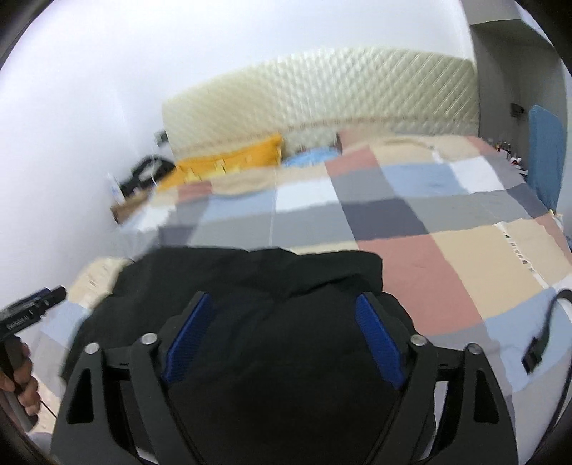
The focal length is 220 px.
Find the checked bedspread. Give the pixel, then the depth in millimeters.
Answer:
[447, 258], 356 millimeters

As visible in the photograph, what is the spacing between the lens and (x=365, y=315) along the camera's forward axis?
99 millimetres

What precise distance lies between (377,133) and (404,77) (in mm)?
330

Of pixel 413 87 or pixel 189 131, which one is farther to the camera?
pixel 189 131

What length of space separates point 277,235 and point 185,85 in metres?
1.12

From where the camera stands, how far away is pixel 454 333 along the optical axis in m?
0.23

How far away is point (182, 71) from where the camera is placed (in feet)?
2.98

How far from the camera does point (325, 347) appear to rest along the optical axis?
17.3 cm

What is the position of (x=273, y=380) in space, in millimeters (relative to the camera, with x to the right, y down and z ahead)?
(-9, 119, 152)

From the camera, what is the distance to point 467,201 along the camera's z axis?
18.31 inches

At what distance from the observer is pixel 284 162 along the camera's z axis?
3.022ft

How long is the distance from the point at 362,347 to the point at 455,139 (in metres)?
0.88

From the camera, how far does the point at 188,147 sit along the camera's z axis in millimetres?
1111

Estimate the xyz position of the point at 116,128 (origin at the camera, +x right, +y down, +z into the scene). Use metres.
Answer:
(-1.202, -0.769, 1.095)

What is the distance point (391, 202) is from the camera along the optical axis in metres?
0.54

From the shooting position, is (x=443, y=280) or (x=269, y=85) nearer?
(x=443, y=280)

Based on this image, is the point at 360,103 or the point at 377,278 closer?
the point at 377,278

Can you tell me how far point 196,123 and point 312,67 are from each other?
2.202 feet

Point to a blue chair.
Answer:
[547, 150]
